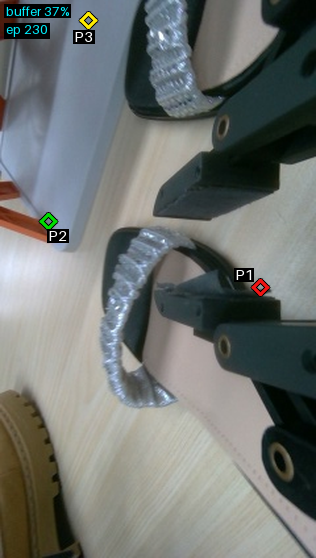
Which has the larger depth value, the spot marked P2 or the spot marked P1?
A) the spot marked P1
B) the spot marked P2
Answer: B) the spot marked P2
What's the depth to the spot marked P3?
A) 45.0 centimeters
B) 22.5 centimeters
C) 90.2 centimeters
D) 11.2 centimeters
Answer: B) 22.5 centimeters
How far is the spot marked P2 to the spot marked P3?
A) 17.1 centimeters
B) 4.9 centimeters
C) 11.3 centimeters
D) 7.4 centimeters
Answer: A) 17.1 centimeters
